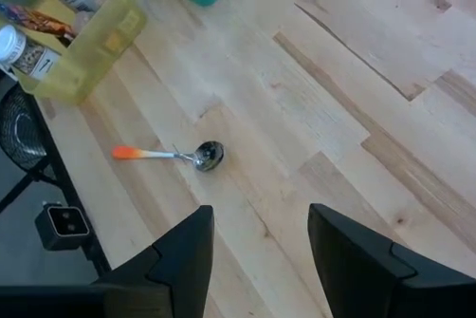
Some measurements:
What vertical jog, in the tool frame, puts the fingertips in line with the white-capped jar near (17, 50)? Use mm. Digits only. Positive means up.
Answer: 59
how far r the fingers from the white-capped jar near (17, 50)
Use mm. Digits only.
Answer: 398
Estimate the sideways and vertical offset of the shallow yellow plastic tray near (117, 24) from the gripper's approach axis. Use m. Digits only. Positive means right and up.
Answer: (-0.166, 0.091)
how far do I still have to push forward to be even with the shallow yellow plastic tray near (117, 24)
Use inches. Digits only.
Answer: 13.5
